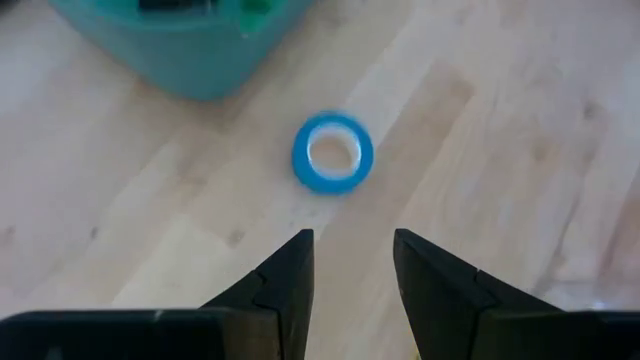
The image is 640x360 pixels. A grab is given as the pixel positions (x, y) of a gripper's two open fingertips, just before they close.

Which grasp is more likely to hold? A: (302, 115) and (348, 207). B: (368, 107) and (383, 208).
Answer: A

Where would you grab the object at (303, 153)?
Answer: [[286, 128], [371, 188]]

